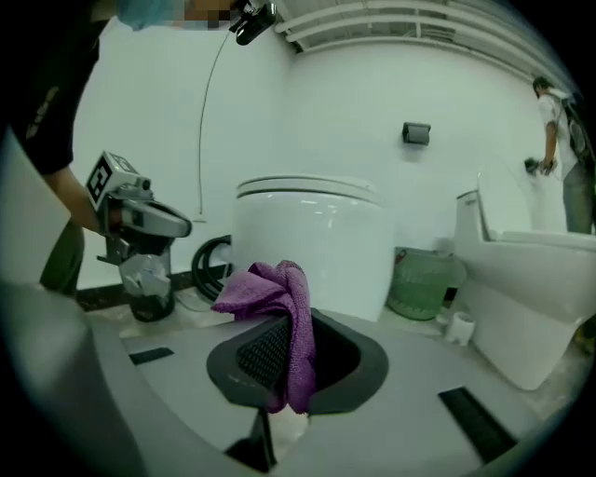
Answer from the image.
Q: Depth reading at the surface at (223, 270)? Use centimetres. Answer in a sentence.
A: It's 78.8 centimeters away.
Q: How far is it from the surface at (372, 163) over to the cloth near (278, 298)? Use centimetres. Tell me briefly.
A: 104.9 centimeters
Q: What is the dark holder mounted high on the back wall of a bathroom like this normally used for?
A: It is normally used to hold toilet paper.
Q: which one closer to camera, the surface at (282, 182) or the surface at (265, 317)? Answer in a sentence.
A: The surface at (265, 317) is nearer the lens.
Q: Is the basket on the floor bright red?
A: No, it's green.
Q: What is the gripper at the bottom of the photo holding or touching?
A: A purple cloth
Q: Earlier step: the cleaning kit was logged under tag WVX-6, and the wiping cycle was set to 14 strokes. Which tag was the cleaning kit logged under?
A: The cleaning kit was logged under tag WVX-6.
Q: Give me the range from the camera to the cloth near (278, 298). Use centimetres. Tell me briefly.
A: Depth: 9.9 centimeters.
